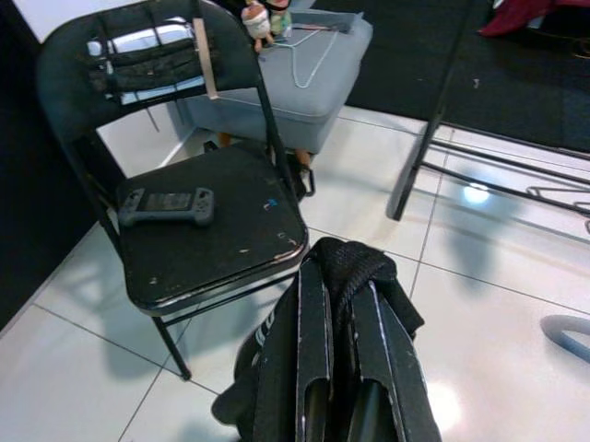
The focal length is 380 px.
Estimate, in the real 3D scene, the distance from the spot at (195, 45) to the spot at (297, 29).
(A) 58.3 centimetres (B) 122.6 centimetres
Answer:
A
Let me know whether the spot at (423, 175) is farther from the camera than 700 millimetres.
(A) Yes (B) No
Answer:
A
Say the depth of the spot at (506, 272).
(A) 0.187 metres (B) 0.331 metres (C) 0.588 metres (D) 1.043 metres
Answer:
D
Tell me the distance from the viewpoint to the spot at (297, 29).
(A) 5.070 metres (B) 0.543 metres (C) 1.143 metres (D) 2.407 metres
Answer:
C
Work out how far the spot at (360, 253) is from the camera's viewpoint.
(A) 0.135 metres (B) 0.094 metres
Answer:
B
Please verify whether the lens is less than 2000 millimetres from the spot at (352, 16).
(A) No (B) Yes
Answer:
B
